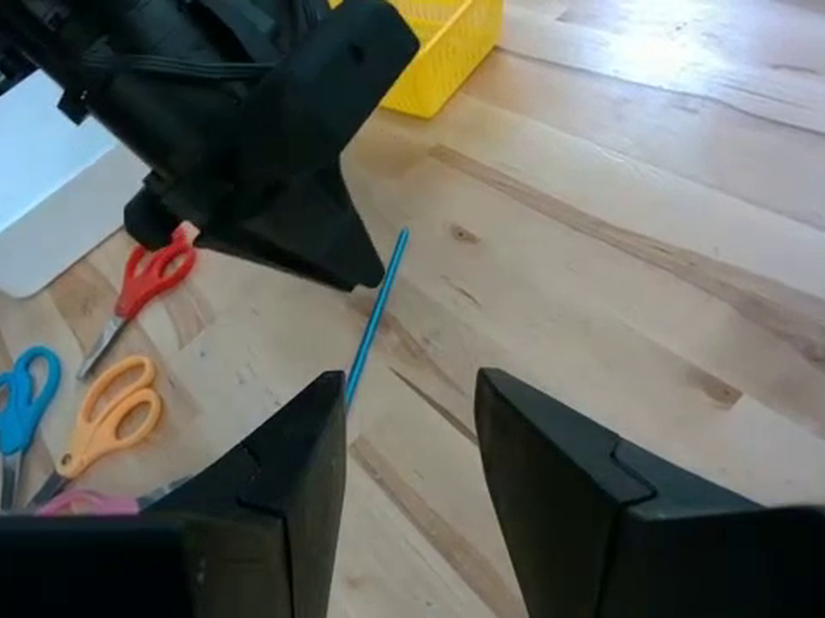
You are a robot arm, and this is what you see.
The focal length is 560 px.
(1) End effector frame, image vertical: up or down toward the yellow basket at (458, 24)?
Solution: up
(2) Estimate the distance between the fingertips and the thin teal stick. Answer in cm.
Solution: 23 cm
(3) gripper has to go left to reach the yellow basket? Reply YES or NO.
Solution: NO
